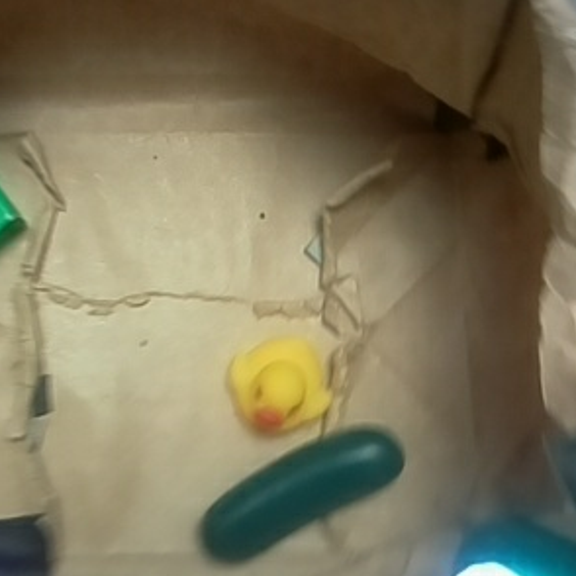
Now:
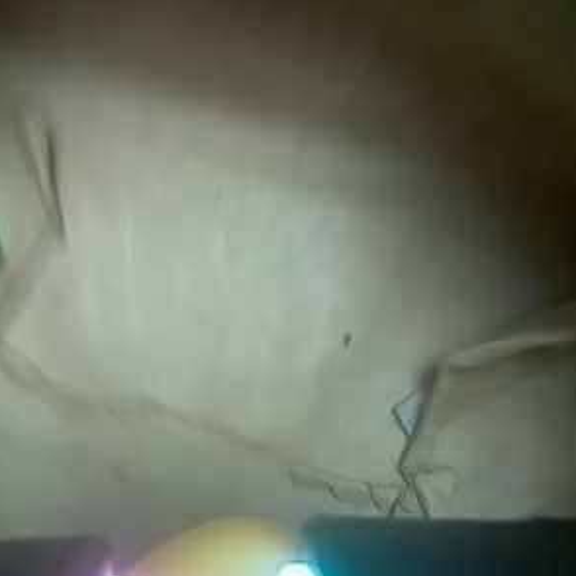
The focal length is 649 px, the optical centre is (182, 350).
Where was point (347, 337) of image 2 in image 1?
[262, 215]
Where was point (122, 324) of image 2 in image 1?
[118, 249]
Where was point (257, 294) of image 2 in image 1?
[197, 205]
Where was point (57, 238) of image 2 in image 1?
[61, 207]
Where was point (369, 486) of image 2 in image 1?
[305, 302]
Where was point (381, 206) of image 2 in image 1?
[257, 128]
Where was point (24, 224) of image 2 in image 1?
[38, 205]
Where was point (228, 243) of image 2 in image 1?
[169, 180]
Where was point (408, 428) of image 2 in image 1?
[318, 259]
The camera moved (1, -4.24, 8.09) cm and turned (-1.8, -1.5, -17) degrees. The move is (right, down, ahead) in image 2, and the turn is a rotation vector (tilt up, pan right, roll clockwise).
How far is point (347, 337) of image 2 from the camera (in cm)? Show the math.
Match in image 1: (262, 215)
Lens distortion: small
With the camera's turn undone = (262, 215) rotated by (1.8, 1.5, 17) degrees = (319, 225)
Disparity in y = 225 − 337 = -112 px
Pixels from centre = 225 − 350 = -125 px
Depth = (focal length × move down − pixels from centre × move ahead) / disparity = (649 × (-4.24) − (-125) × 8.09) / (-112) = (-2751.76 − (-1011.25)) / (-112) = -1740.51 / (-112) = 15.5 cm
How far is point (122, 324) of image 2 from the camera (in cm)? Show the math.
Match in image 1: (118, 249)
Lens distortion: small
With the camera's turn undone = (118, 249) rotated by (1.8, 1.5, 17) degrees = (170, 217)
Disparity in y = 217 − 324 = -107 px
Pixels from centre = 217 − 350 = -133 px
Depth = (focal length × move down − pixels from centre × move ahead) / disparity = (649 × (-4.24) − (-133) × 8.09) / (-107) = (-2751.76 − (-1075.97)) / (-107) = -1675.79 / (-107) = 15.7 cm
